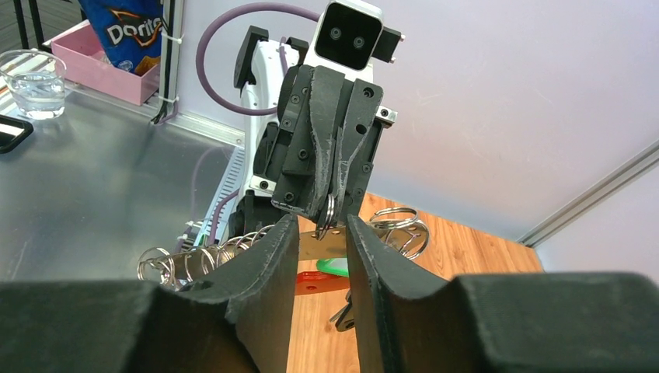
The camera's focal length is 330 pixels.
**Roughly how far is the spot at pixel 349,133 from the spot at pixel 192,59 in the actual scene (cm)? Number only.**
57.9

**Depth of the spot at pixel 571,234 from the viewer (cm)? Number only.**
85.1

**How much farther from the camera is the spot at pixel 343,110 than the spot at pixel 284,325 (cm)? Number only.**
12.2

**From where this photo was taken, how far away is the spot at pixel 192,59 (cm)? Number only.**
66.1

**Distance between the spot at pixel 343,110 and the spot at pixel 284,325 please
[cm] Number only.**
15.3

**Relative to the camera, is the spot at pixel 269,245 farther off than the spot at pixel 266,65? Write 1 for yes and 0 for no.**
0

